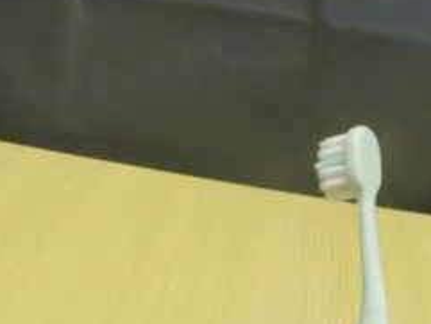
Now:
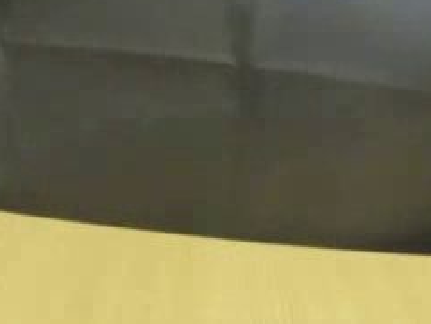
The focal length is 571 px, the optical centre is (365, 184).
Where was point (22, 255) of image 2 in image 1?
[88, 202]
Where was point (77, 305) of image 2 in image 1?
[135, 253]
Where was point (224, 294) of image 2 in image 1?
[278, 250]
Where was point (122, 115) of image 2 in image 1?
[196, 68]
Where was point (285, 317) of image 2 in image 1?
[333, 277]
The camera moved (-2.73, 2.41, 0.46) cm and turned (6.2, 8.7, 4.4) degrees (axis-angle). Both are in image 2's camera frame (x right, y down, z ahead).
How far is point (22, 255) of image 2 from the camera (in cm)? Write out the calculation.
Match in image 1: (88, 202)
Lens distortion: too large to triangulate
Depth ≈ 49.1 cm
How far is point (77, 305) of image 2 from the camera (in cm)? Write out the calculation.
Match in image 1: (135, 253)
Lens distortion: too large to triangulate
Depth ≈ 44.7 cm
